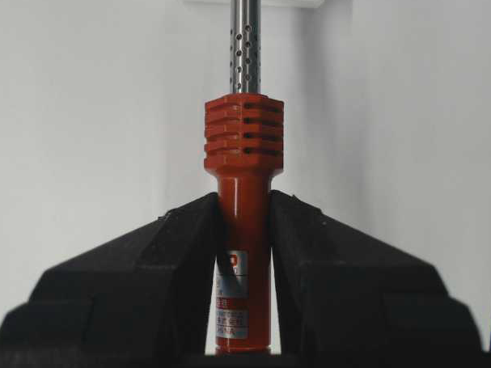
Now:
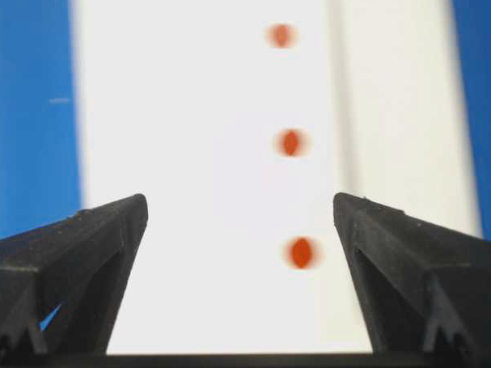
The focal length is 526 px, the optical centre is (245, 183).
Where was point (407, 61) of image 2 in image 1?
out of view
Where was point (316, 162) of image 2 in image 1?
out of view
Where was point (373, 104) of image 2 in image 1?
out of view
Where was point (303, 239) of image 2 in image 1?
out of view
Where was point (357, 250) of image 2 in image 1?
on the gripper
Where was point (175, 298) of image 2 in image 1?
out of view
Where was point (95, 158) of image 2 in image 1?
out of view
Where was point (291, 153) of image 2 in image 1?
out of view
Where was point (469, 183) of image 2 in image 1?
out of view
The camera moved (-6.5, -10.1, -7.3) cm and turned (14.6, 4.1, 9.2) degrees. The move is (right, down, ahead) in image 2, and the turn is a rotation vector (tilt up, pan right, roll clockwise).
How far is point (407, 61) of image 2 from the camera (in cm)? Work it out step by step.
In image 1: out of view, so can't triangulate
Depth ≈ 32.5 cm
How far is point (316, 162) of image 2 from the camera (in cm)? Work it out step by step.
In image 1: out of view, so can't triangulate
Depth ≈ 29.6 cm
